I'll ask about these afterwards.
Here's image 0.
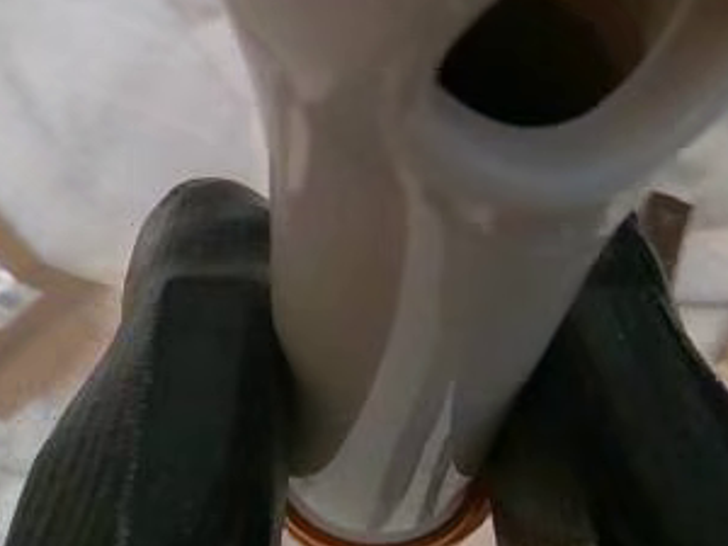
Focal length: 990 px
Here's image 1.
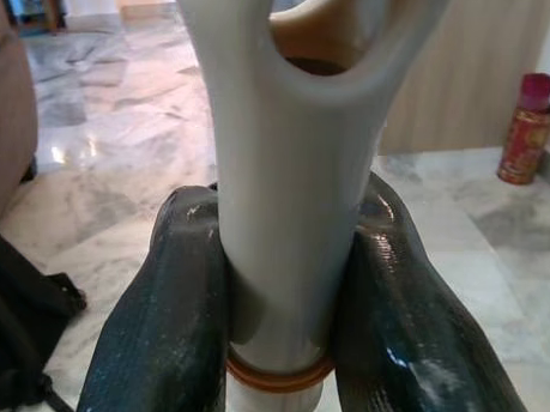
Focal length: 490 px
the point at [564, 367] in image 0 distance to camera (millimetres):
72
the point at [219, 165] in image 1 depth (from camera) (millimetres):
67
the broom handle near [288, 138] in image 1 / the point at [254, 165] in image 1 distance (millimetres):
6
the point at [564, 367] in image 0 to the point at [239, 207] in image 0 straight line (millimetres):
32
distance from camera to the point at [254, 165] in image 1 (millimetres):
62
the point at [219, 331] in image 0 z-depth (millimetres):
71
